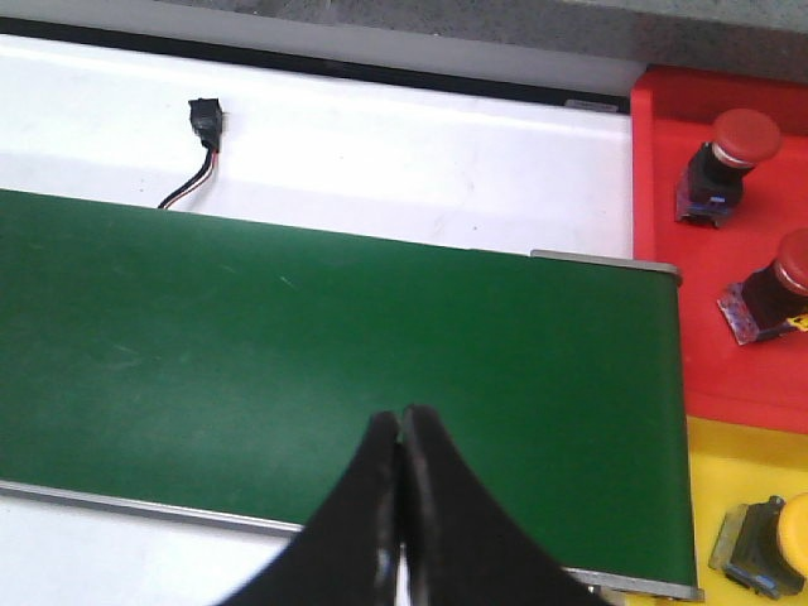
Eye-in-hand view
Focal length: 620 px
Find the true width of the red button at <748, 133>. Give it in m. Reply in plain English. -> The estimated width of the red button at <748, 133> is 0.036 m.
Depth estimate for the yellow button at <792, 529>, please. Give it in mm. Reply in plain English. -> The yellow button at <792, 529> is at a depth of 262 mm.
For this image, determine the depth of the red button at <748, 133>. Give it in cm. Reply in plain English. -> Looking through the camera, the red button at <748, 133> is about 35.8 cm away.
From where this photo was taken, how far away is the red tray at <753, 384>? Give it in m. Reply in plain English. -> From where the picture was taken, the red tray at <753, 384> is about 0.366 m away.
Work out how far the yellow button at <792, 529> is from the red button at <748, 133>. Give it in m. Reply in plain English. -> Measured in 3D, the distance from the yellow button at <792, 529> to the red button at <748, 133> is 0.215 m.
